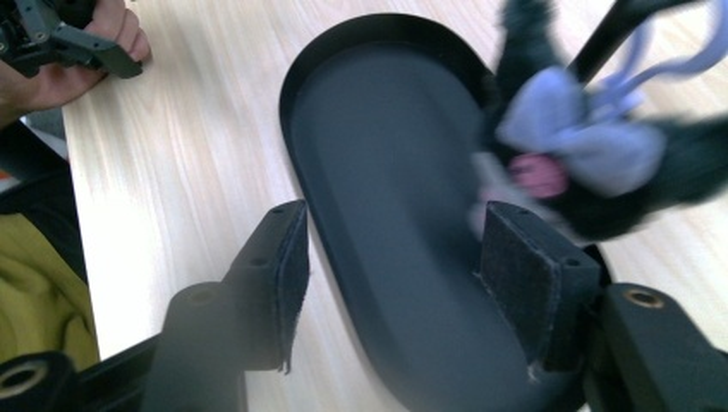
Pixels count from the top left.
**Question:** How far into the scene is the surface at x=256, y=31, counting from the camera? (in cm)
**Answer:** Roughly 32.2 cm.

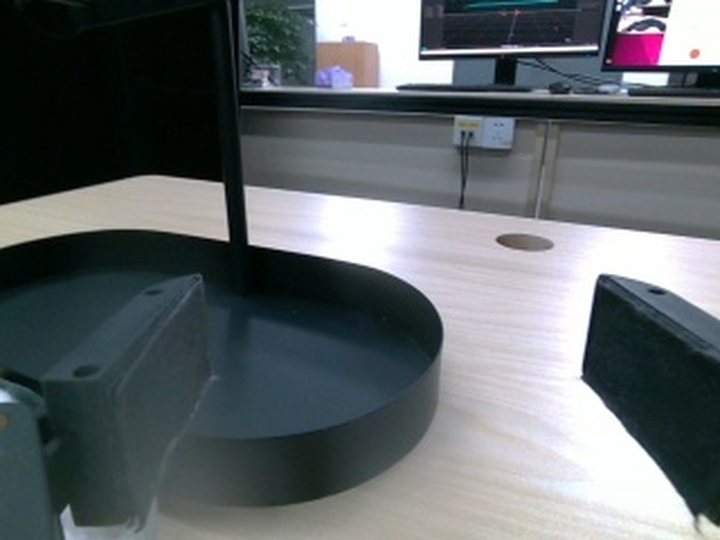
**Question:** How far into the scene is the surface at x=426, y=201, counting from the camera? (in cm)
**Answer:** Roughly 154.9 cm.

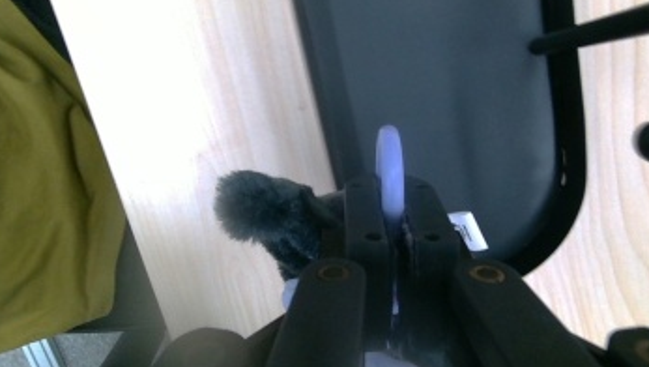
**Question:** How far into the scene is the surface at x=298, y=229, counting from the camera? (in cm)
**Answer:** Roughly 11.0 cm.

